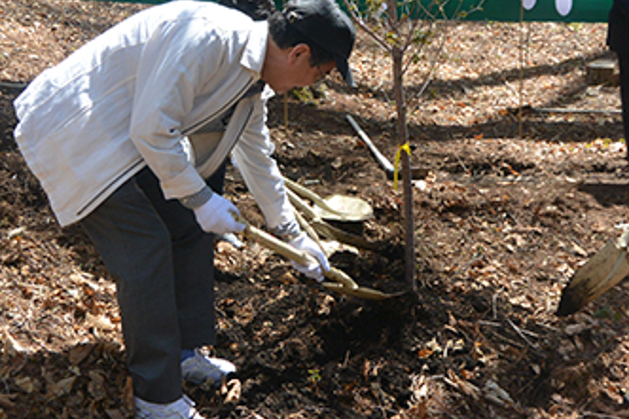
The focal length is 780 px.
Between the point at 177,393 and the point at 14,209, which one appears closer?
the point at 177,393

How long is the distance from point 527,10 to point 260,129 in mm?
4916

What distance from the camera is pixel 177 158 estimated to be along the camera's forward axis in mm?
2645

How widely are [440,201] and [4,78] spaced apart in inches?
159

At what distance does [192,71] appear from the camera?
2.62 meters

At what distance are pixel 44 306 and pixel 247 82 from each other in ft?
5.88

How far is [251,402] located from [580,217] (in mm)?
2892

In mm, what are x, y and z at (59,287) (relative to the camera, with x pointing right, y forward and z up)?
(-1336, 4106, -405)

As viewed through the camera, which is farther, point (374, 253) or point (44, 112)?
point (374, 253)

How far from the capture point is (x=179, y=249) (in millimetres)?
3291

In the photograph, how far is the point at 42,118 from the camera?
277 centimetres

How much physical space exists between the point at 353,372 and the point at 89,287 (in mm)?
1513

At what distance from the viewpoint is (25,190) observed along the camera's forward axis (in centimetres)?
491

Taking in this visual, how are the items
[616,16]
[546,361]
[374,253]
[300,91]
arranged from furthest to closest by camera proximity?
1. [300,91]
2. [616,16]
3. [374,253]
4. [546,361]

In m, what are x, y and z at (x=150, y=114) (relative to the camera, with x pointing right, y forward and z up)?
(-0.54, 2.57, 0.31)

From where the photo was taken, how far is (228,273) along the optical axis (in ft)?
14.5

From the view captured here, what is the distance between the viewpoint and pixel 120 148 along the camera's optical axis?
2728 mm

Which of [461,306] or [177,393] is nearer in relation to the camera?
[177,393]

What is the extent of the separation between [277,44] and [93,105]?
2.24ft

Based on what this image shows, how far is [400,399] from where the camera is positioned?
3440mm

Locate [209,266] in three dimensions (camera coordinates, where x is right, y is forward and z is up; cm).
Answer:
(-47, 347, -25)

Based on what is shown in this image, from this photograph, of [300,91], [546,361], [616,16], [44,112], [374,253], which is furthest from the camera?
[300,91]

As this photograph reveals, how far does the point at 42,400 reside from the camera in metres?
3.16
